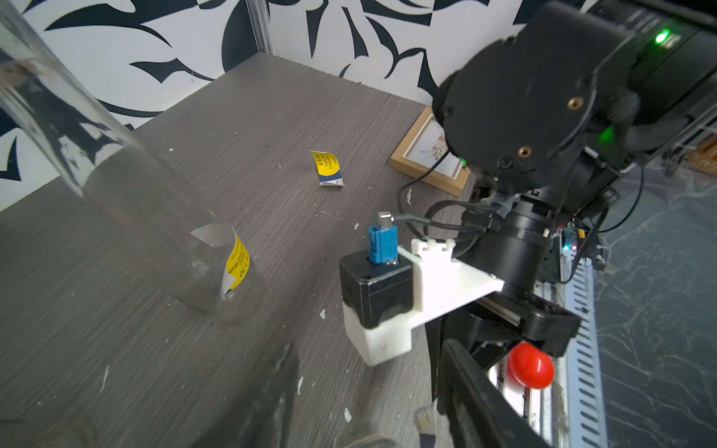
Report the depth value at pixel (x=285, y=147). approximately 19.8 inches
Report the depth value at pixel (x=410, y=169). approximately 18.6 inches
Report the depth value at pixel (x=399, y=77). approximately 26.6 inches
